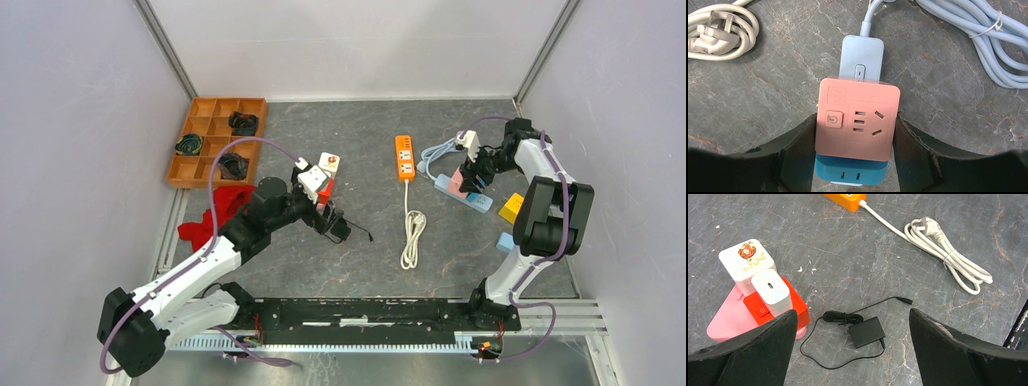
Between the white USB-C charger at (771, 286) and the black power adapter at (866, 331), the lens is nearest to the white USB-C charger.
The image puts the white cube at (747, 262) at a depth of 25.7 cm.
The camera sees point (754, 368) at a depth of 8.5 cm.
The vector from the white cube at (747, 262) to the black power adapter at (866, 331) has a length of 19.4 cm.
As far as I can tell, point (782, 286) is 20.5 cm from the camera.
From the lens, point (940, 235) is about 34.6 cm away.
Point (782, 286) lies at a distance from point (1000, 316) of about 34.9 cm.
